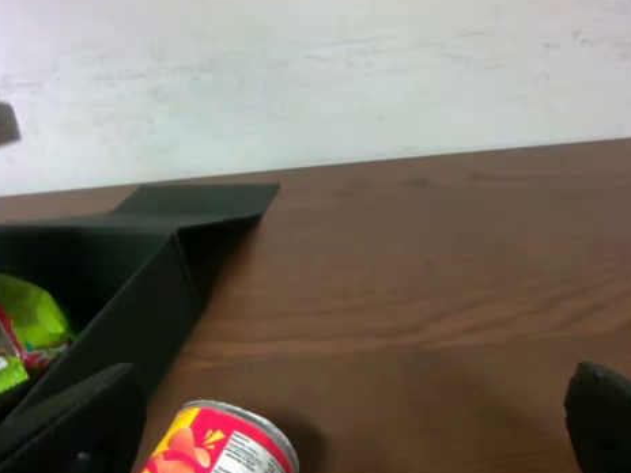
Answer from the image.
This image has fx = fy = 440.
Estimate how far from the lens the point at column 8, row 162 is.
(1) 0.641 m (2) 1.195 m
1
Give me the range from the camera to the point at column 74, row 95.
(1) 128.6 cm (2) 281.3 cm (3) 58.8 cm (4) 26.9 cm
3
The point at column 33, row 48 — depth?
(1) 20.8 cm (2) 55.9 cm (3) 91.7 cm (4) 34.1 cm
2
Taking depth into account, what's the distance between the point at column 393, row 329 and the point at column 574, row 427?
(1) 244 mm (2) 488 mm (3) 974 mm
1
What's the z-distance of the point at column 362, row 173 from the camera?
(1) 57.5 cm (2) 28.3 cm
1
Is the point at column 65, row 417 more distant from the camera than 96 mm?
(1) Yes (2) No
2
